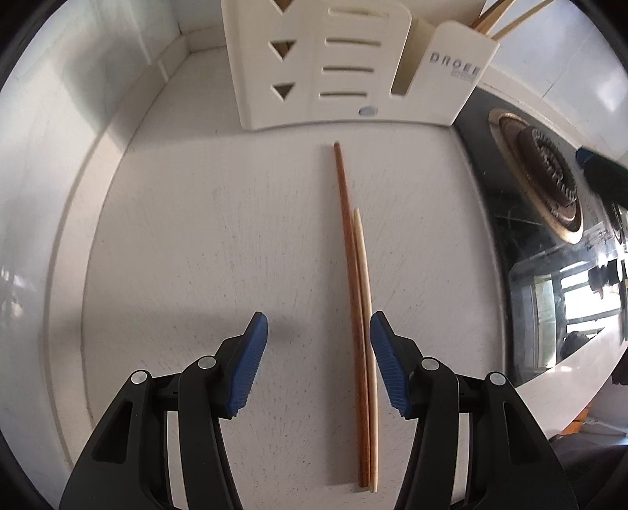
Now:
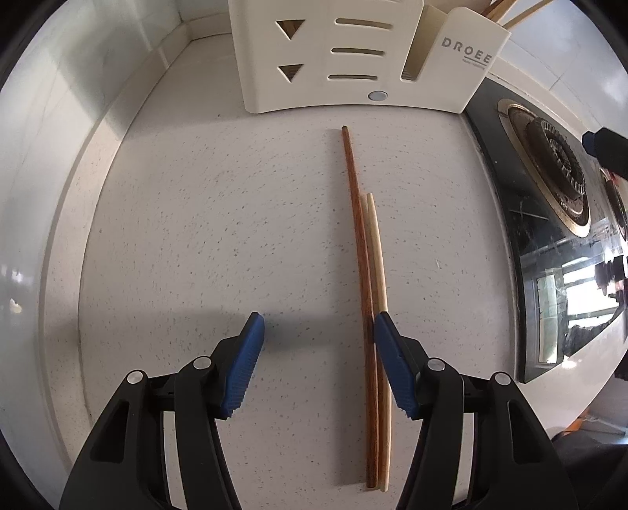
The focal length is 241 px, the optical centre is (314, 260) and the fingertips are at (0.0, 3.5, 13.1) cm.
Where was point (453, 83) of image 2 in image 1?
[442, 97]
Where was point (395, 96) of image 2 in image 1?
[385, 111]
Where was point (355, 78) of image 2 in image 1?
[345, 95]
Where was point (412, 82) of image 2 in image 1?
[401, 97]
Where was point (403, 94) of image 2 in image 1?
[392, 109]
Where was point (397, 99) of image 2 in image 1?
[387, 114]
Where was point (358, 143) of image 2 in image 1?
[349, 159]
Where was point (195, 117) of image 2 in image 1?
[194, 133]
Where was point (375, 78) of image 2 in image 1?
[365, 95]
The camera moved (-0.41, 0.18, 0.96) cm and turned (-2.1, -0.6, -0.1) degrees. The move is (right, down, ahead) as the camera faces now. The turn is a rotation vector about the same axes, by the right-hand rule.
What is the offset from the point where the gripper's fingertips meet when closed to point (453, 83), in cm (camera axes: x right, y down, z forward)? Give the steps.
Same point in image 1: (442, 97)
Lens distortion: too large to triangulate
Depth ≈ 13.9 cm
Right of the camera ≈ 12.0 cm
Down from the camera ≈ -15.3 cm
From the fingertips = (right, down, depth) − fingertips = (12.0, -15.3, 13.9) − (0.0, 3.5, 13.1) = (12.0, -18.8, 0.8) cm
Between the fingers? no
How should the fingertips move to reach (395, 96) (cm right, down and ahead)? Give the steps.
Same point in image 1: (385, 111)
Lens distortion: too large to triangulate
Depth ≈ 15.9 cm
Right of the camera ≈ 6.8 cm
Down from the camera ≈ -13.8 cm
From the fingertips = (right, down, depth) − fingertips = (6.8, -13.8, 15.9) − (0.0, 3.5, 13.1) = (6.8, -17.3, 2.8) cm
Between the fingers? no
